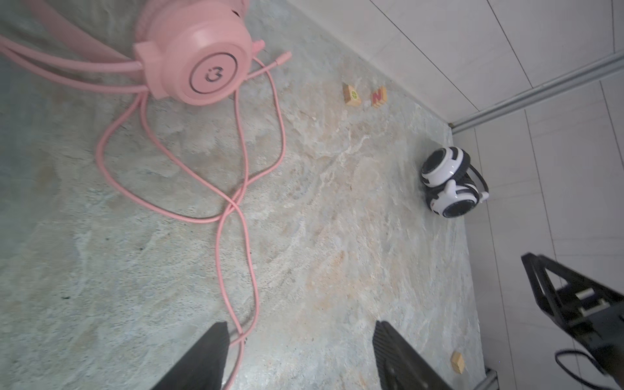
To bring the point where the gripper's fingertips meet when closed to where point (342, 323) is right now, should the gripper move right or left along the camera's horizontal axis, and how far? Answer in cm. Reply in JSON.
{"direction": "right", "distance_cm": 6.4}

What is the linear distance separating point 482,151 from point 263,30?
76.5 centimetres

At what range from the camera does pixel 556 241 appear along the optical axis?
0.573 meters

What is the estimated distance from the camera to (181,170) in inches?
9.39

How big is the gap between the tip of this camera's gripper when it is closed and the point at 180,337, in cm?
18.3

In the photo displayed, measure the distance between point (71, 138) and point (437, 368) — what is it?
2.261ft

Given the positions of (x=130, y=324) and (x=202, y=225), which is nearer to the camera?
(x=130, y=324)

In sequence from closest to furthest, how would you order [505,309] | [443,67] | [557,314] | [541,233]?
[557,314] < [443,67] < [541,233] < [505,309]

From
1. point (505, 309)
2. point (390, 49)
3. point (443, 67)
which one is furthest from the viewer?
point (505, 309)

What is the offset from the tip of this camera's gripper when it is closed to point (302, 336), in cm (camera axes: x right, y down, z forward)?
(0.2, 11.1, 19.9)

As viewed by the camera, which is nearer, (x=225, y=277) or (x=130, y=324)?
(x=130, y=324)

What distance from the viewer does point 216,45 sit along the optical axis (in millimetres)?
189

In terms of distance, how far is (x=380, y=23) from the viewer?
1.446ft

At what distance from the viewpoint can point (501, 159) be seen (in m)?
0.679

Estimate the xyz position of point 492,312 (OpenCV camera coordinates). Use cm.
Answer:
(58.5, 30.0, 66.6)

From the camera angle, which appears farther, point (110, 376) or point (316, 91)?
point (316, 91)

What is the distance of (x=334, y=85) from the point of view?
0.412 metres

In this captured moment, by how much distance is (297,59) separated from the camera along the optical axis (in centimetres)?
36.6

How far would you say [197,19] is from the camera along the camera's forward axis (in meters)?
0.174

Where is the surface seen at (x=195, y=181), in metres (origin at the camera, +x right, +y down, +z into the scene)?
(-0.119, -0.027, 0.245)

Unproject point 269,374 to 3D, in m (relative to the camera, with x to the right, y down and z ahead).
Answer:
(-0.038, 0.186, 0.261)

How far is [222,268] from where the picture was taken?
24.8 centimetres

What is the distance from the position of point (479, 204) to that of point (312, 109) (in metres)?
0.678

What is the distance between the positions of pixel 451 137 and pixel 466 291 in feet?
1.482

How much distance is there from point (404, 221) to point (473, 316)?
39.5cm

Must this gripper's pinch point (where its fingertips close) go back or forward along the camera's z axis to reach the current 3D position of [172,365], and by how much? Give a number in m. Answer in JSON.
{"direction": "forward", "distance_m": 0.114}

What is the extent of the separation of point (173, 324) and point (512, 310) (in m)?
0.865
